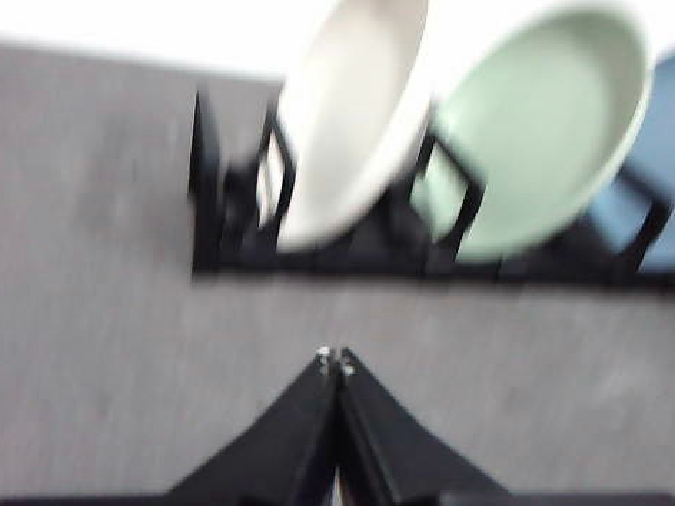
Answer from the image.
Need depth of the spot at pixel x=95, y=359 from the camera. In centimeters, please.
~33.6 cm.
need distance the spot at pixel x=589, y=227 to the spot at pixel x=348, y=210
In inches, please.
~10.6 in.
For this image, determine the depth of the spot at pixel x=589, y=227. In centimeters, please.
~54.5 cm.
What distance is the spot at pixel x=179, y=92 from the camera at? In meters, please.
~0.694 m.
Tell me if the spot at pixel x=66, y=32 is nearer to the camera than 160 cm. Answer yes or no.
Yes.
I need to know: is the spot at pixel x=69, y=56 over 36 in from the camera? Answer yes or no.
No.
